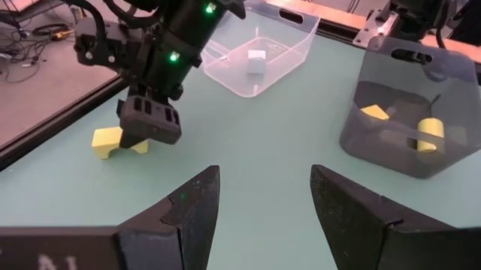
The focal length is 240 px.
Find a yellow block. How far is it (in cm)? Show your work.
Position in the image: (373, 108)
Edges: (367, 107), (389, 118)
Apparent size = sqrt((389 - 367)**2 + (118 - 107)**2) = 25 px
Actual size ~ 3.5 cm
Depth = focal length * actual size / apparent size = 240 * 3.5 / 25 = 33.6 cm
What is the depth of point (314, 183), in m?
0.100
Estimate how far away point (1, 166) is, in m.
0.304
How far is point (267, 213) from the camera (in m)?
0.278
